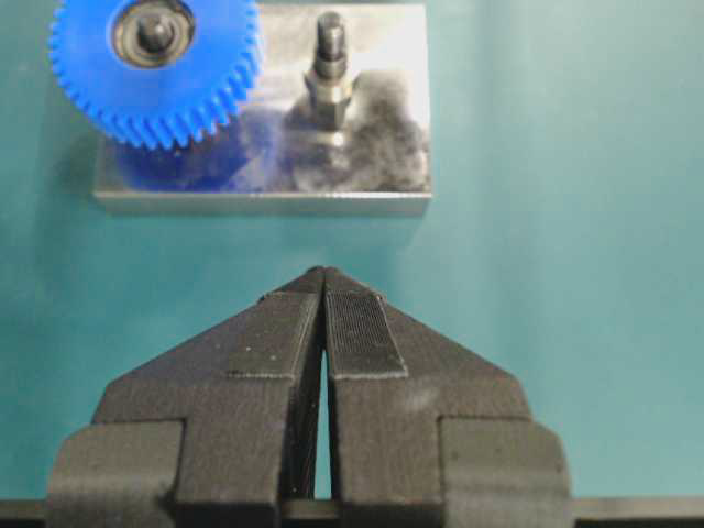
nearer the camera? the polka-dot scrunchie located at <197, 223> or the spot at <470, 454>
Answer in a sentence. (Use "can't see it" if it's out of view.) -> can't see it
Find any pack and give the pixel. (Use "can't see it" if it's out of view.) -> can't see it
